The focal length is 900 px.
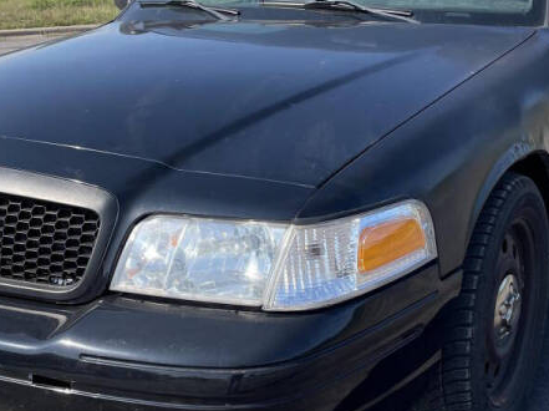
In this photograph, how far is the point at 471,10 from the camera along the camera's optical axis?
119 inches

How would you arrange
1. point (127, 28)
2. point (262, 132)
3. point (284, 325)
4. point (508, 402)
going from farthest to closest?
point (127, 28), point (508, 402), point (262, 132), point (284, 325)

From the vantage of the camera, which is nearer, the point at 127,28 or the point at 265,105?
the point at 265,105

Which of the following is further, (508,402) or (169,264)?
(508,402)

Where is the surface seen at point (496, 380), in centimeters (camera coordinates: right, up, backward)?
(61, -48, -251)

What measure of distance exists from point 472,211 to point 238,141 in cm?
59

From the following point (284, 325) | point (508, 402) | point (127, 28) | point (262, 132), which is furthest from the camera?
point (127, 28)

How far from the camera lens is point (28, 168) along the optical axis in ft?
6.33

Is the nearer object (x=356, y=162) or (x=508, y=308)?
(x=356, y=162)

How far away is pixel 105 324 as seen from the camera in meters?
1.79

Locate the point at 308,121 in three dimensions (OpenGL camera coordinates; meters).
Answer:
(0.08, 0.20, -2.10)

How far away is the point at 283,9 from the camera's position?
10.4ft

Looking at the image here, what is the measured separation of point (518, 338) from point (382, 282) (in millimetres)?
909

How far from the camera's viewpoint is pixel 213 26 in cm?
306

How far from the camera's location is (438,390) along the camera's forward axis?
2191 millimetres

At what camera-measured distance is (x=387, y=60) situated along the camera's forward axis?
2.52 metres

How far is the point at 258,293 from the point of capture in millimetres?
1775

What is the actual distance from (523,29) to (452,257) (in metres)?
1.13

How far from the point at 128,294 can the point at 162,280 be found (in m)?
0.08

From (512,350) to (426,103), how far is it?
2.73 ft

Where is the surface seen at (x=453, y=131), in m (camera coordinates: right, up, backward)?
(0.43, 0.18, -2.16)

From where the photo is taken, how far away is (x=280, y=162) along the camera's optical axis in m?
1.92

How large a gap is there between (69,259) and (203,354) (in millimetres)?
388
